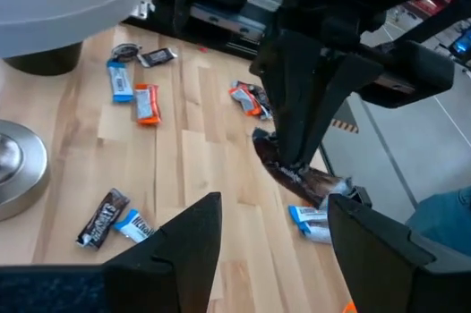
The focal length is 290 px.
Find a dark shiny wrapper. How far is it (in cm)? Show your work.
Location: (92, 236)
Endpoints: (85, 246), (121, 194)
Apparent span = √((121 - 85)² + (246 - 194)²) = 63 px
Real span ≈ 7.6 cm
Depth = focal length · real span / apparent span = 290 · 7.6 / 63 = 35.0 cm
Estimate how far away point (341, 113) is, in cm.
254.4
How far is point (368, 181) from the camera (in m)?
2.157
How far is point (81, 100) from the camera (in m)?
0.459
